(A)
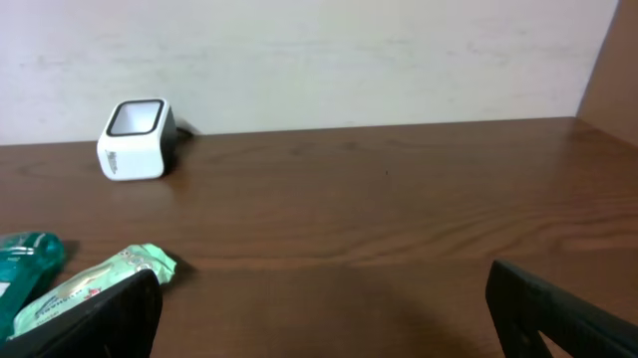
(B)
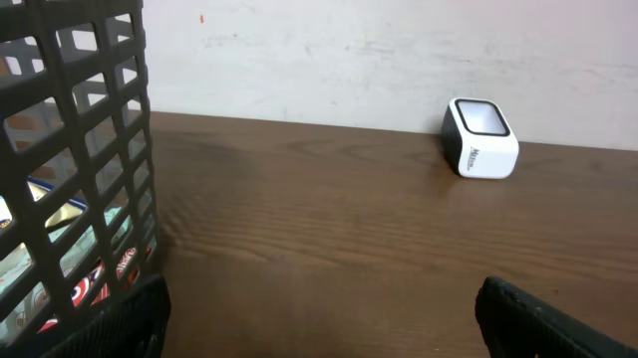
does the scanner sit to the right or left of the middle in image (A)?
left
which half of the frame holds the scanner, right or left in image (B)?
right
